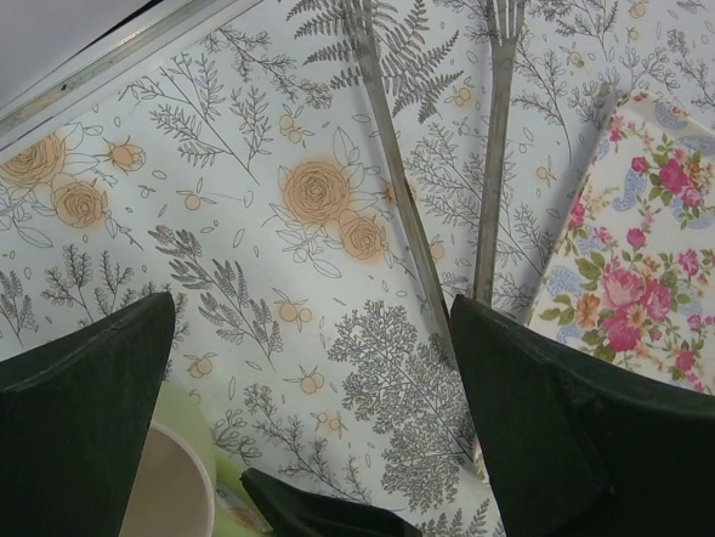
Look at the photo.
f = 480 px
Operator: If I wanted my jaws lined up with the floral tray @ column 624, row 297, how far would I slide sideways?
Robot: right by 222 mm
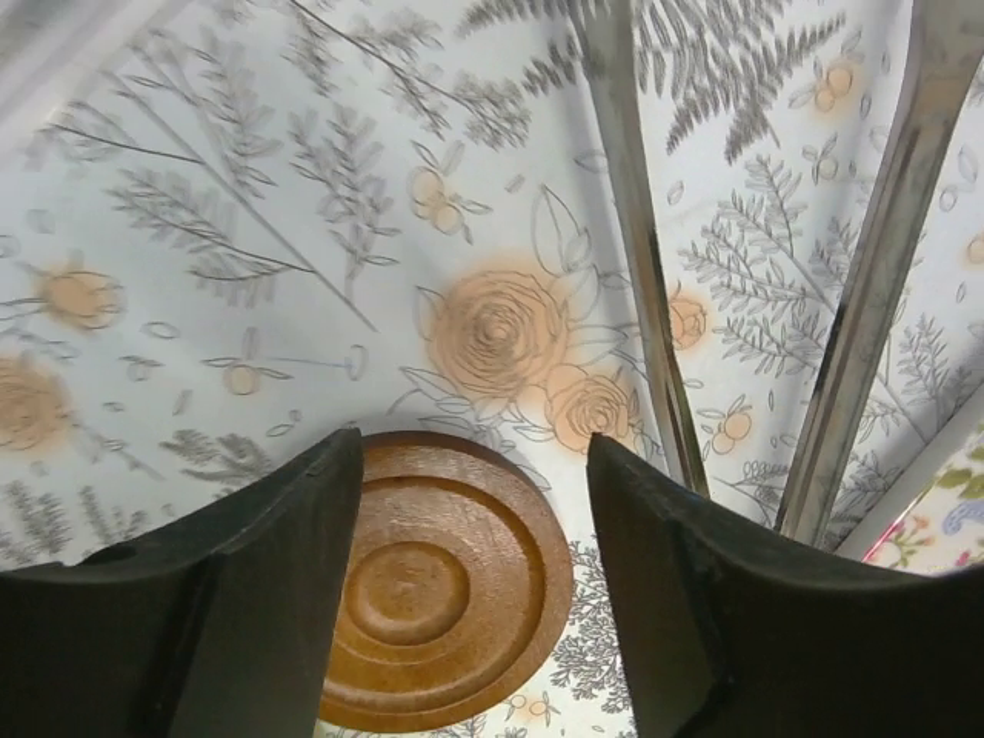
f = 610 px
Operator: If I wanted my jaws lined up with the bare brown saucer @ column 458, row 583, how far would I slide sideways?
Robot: left by 6 mm
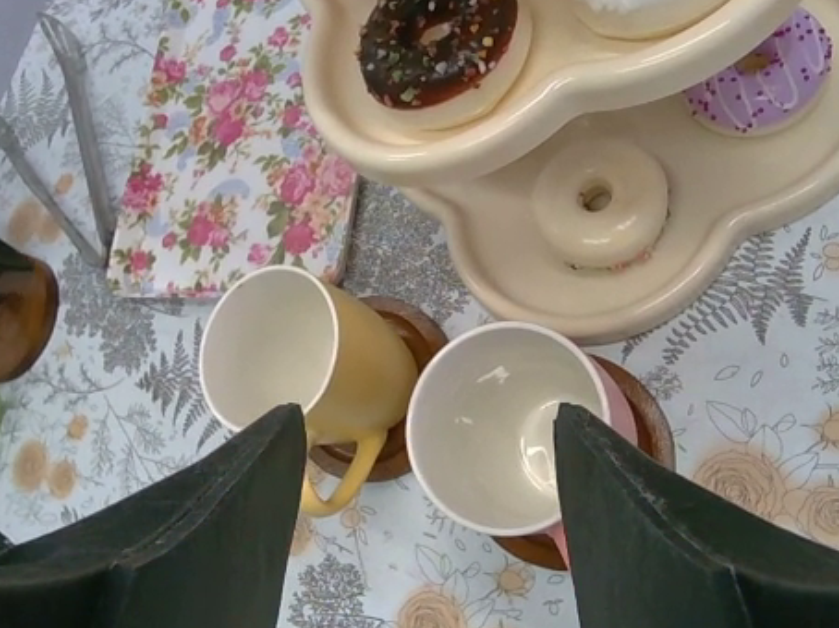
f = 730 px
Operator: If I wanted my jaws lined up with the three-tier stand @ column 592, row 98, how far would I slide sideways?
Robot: right by 56 mm
